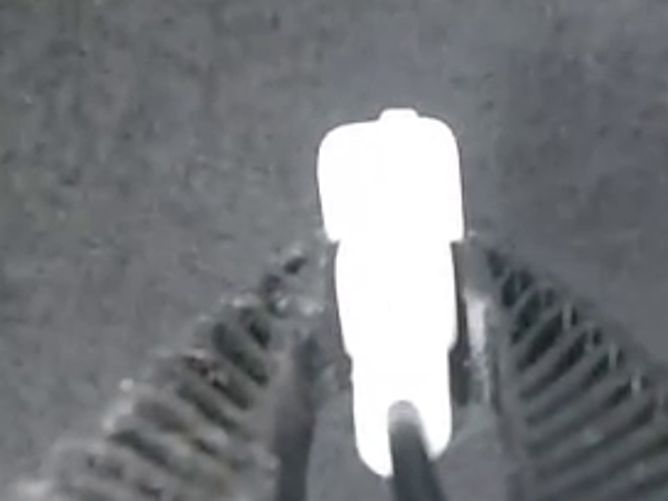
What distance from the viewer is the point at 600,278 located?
6.14 inches

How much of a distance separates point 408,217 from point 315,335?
1.8 centimetres

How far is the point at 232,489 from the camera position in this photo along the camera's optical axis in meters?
0.093

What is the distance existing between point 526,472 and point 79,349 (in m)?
0.086

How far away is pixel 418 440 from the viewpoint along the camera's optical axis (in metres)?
0.115

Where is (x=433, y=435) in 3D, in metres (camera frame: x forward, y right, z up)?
(0.119, 0.011, -0.019)

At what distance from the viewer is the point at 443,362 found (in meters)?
0.121

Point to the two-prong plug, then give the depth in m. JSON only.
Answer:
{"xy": [389, 200], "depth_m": 0.123}

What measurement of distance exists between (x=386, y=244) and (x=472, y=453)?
0.056 m

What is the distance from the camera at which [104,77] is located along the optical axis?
0.150 meters

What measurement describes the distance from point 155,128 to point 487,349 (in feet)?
0.203

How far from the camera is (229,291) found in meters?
0.159

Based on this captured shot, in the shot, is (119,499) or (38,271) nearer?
(119,499)

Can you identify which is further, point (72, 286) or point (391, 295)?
point (72, 286)

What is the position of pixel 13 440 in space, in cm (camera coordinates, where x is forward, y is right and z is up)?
(16.7, -4.4, -2.6)

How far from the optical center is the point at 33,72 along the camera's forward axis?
0.493 feet

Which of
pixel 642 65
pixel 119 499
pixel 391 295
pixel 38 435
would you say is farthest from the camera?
pixel 38 435

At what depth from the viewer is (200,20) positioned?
14.7cm
